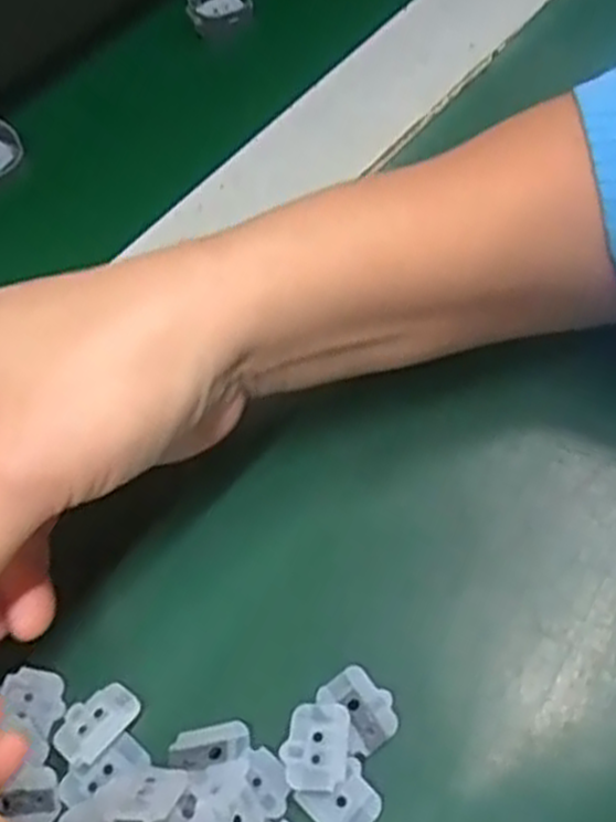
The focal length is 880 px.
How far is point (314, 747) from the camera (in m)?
0.228
